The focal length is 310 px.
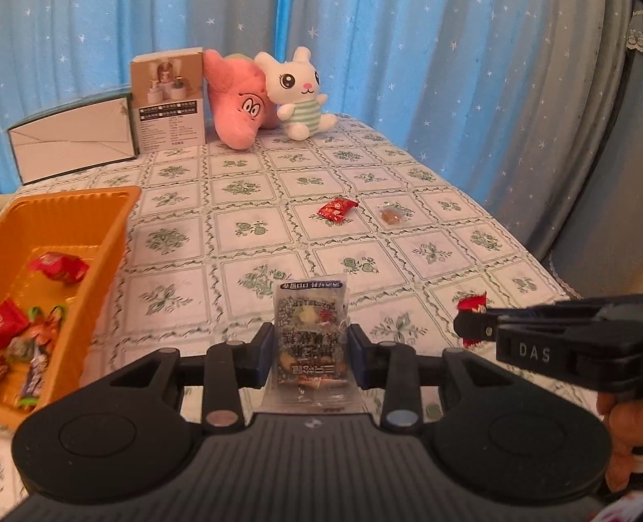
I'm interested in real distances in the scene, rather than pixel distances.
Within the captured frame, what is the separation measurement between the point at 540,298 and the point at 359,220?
0.260 m

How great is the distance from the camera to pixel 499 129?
86.7 cm

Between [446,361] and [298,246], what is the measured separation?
26.1 cm

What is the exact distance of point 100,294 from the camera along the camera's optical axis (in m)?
0.223

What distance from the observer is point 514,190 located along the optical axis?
990 mm

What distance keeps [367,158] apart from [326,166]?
0.295 ft

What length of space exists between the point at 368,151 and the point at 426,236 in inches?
9.95

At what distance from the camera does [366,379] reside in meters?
0.097

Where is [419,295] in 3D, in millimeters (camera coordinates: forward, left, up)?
(302, -100, -35)

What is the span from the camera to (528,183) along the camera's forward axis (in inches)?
37.01

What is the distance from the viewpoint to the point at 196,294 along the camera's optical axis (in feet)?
0.891

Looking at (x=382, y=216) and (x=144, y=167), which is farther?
(x=144, y=167)

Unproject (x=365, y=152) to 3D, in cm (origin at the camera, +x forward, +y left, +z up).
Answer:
(54.6, -8.2, 20.1)

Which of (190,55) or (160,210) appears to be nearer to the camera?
(160,210)

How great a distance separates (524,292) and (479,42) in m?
0.748

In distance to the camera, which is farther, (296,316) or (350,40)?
(350,40)

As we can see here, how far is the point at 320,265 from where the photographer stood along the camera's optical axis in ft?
1.046

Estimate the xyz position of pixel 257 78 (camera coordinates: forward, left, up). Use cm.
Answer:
(49.3, 11.8, 34.1)

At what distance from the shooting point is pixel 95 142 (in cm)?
40.6

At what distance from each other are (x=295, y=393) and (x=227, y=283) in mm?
179

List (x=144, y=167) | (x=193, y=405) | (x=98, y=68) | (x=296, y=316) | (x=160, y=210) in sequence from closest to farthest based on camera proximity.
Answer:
(x=296, y=316), (x=193, y=405), (x=160, y=210), (x=144, y=167), (x=98, y=68)

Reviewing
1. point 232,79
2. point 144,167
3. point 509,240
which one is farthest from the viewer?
point 232,79

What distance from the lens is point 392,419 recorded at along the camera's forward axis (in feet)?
0.198
